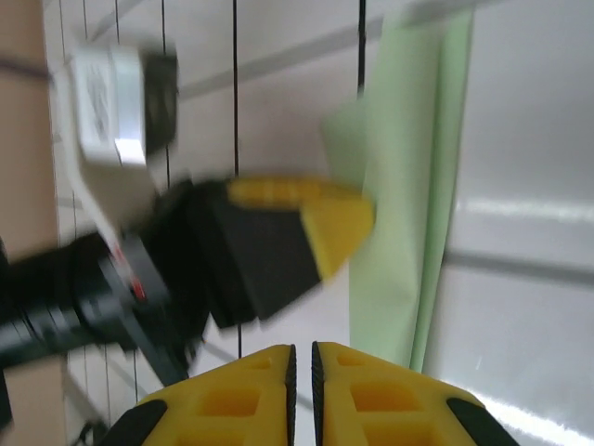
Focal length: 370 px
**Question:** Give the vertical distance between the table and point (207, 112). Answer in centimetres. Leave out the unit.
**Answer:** 0.0

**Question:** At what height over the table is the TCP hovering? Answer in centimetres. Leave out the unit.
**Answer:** 8.5

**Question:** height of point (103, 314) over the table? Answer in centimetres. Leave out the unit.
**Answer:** 10.0

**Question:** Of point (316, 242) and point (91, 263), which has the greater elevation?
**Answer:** point (91, 263)

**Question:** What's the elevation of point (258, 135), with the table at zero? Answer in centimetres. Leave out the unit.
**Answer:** 0.0

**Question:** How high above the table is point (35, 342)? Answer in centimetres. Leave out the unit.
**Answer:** 12.0

